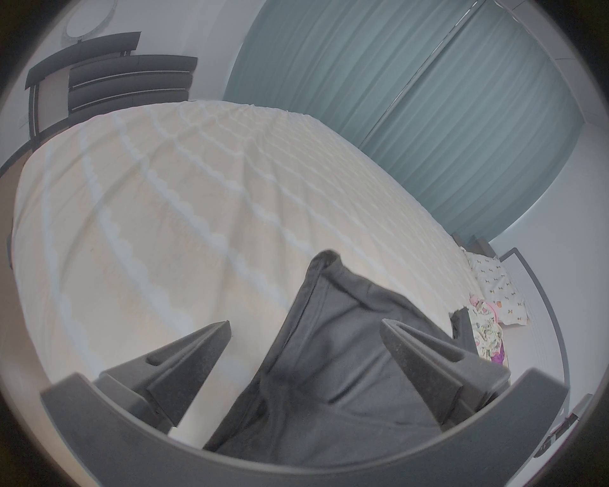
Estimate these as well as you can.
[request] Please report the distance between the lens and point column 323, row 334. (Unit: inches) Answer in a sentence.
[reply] Along the camera's viewing axis, point column 323, row 334 is 5.8 in out.
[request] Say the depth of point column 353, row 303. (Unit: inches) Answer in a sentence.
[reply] The image puts point column 353, row 303 at a depth of 7.4 in.
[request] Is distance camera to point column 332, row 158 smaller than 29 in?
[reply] yes
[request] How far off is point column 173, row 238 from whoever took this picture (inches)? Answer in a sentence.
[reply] The distance from the camera to point column 173, row 238 is 5.3 in.
